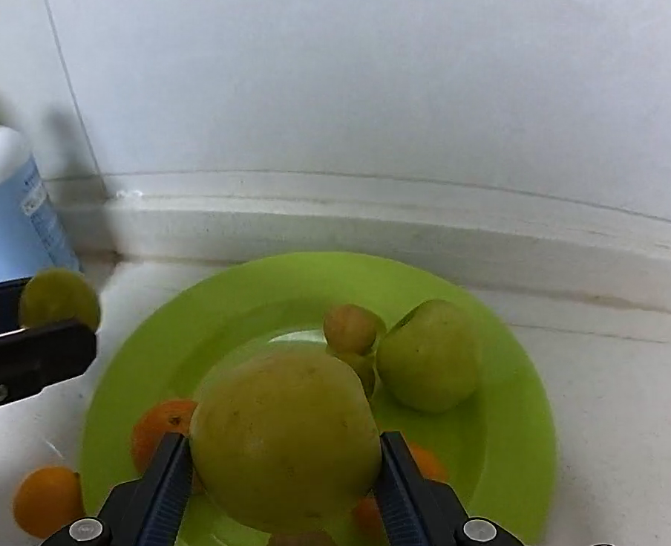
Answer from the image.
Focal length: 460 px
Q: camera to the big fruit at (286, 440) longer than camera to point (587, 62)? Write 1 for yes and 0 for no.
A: 0
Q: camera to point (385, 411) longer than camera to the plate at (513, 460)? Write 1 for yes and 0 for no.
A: 1
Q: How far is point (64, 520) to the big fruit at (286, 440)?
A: 138 mm
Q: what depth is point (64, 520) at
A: 151 mm
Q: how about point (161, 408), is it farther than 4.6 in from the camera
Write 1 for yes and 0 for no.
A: 1
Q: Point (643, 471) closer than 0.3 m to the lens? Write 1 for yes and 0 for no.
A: 1
